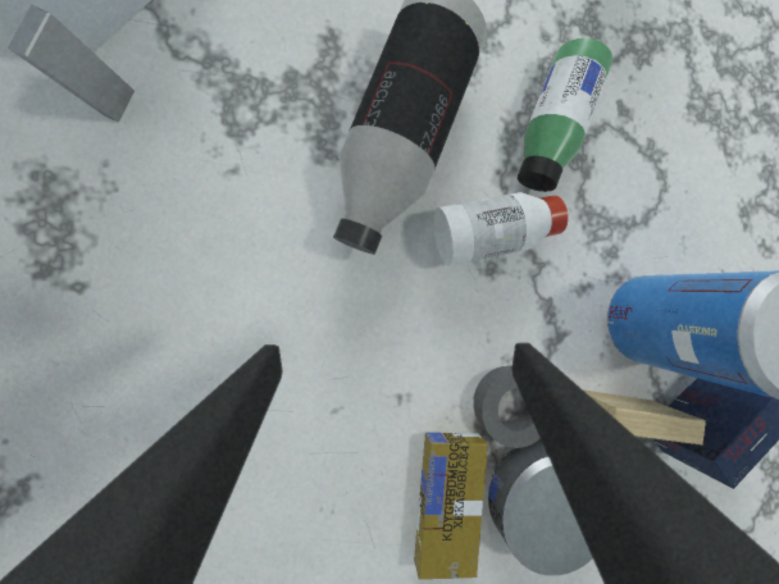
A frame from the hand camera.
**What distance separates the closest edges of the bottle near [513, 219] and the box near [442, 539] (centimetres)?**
12.7 centimeters

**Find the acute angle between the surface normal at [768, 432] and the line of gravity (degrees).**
0°

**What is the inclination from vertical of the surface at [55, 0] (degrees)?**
0°

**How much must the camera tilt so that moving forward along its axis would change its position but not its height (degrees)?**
83°

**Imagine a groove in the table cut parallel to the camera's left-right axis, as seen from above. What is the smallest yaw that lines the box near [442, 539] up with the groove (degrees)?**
85°

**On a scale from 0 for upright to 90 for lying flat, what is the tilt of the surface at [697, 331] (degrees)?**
0°

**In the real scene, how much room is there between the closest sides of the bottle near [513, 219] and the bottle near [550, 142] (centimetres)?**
0.5 centimeters

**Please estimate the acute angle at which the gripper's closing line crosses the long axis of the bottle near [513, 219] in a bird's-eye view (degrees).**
12°

